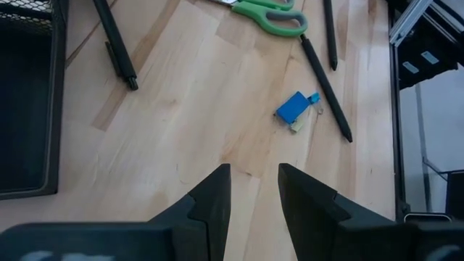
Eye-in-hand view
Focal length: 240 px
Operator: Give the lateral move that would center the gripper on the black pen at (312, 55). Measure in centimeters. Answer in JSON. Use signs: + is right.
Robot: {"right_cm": 8.6}
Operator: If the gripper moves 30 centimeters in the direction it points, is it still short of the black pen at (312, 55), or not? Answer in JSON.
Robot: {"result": false}
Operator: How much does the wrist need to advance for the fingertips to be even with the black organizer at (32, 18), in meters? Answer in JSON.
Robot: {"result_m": 0.060}
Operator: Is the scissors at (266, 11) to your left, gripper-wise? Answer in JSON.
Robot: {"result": false}
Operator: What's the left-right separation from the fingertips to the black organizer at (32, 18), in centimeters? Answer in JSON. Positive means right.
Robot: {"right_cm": -13.3}
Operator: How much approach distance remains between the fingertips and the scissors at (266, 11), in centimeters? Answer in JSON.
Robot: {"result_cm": 20.6}
